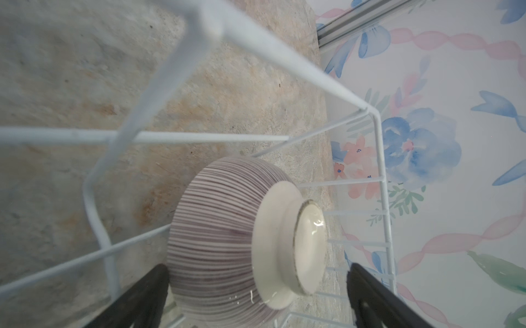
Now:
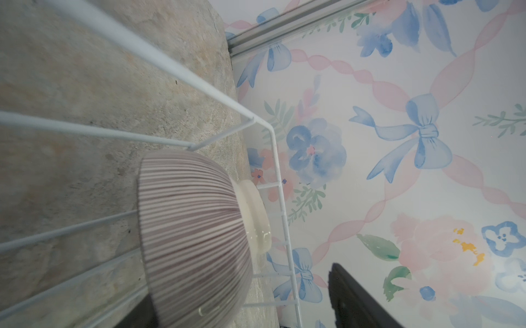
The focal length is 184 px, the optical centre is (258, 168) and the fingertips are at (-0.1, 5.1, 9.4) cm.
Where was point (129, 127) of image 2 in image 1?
[252, 129]
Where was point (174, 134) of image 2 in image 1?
[278, 132]
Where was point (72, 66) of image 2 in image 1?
[223, 86]
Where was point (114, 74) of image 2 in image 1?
[244, 87]
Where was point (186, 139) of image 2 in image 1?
[285, 135]
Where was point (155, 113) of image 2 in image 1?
[266, 115]
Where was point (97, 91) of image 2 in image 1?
[235, 102]
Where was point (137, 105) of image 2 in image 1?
[256, 110]
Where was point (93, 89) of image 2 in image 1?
[233, 101]
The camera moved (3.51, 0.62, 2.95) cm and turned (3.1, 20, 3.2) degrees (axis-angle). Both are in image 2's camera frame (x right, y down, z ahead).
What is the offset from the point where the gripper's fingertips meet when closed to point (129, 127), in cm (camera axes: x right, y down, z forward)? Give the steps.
In image 1: (252, 129)
Lens distortion: small
Corrected for the turn = (252, 129) rotated by (-3.1, -20, -3.2) degrees = (182, 139)
Shift in x = 182 - 129 = 53 px
Pixels from centre = 182 - 258 = -76 px
Depth = (focal length * move right - pixels from centre * move ahead) / shift = (184 * 3.51 - (-76) * 2.95) / 53 = (645.84 - (-224.2)) / 53 = 870.04 / 53 = 16.4 cm
Right of the camera: about -11.6 cm
Down from the camera: about -3.4 cm
Offset = (right, down, depth) - fingertips = (-11.6, -3.4, 16.4) - (-0.1, 5.1, 9.4) = (-11.5, -8.5, 7.0) cm
Would closing now pinch that exact spot? no
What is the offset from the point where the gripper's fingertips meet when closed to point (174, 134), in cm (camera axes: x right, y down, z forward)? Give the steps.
In image 1: (278, 132)
Lens distortion: small
Corrected for the turn = (278, 132) rotated by (-3.1, -20, -3.2) degrees = (211, 142)
Shift in x = 211 - 174 = 37 px
Pixels from centre = 211 - 258 = -47 px
Depth = (focal length * move right - pixels from centre * move ahead) / shift = (184 * 3.51 - (-47) * 2.95) / 37 = (645.84 - (-138.65)) / 37 = 784.49 / 37 = 21.2 cm
Right of the camera: about -9.7 cm
Down from the camera: about -3.7 cm
Offset = (right, down, depth) - fingertips = (-9.7, -3.7, 21.2) - (-0.1, 5.1, 9.4) = (-9.6, -8.8, 11.8) cm
Would closing now pinch that exact spot? no
